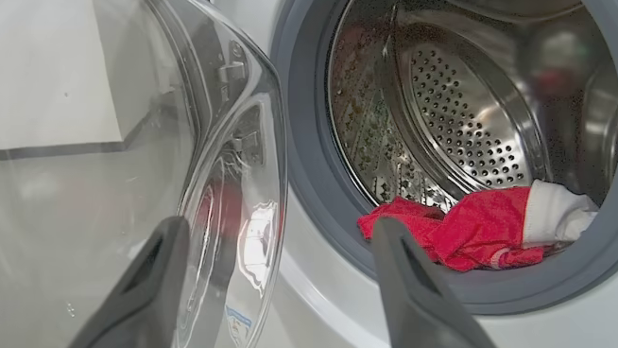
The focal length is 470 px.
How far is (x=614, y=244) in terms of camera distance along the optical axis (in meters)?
0.309

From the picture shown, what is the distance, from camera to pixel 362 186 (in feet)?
1.808

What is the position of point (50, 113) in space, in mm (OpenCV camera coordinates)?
(-123, -29, 211)

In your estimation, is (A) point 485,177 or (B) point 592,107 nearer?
(B) point 592,107

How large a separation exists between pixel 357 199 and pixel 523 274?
0.652 ft

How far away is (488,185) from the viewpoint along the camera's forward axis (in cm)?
75.0

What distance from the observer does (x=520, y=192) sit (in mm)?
428

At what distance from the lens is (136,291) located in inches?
3.25

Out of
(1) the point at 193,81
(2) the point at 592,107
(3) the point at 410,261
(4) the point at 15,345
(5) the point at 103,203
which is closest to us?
(3) the point at 410,261

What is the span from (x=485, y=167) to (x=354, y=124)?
215mm

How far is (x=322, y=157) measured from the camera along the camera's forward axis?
52.3 centimetres

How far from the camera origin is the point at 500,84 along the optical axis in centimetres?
69.4

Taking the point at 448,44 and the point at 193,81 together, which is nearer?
the point at 193,81

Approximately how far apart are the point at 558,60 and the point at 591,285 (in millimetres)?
396

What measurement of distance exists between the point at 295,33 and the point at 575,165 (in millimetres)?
447

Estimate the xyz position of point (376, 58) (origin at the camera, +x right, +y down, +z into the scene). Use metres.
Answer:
(0.105, -0.185, 0.767)

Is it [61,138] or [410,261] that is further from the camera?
[61,138]

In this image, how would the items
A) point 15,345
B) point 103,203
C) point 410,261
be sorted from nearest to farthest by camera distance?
point 410,261
point 15,345
point 103,203

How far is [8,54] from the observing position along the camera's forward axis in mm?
193

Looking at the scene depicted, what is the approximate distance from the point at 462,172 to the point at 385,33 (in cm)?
25.6

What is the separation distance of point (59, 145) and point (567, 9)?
0.612m

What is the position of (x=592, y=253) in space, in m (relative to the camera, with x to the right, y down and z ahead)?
(0.186, 0.053, 0.320)

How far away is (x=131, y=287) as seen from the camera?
0.278 ft
